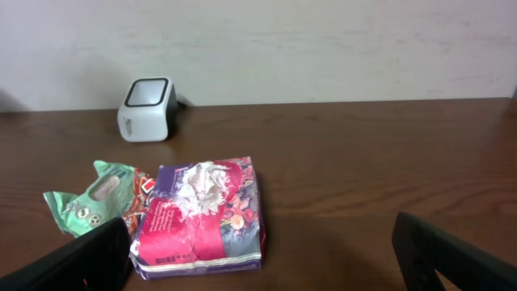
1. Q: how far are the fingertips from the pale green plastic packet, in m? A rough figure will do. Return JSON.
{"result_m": 0.27}
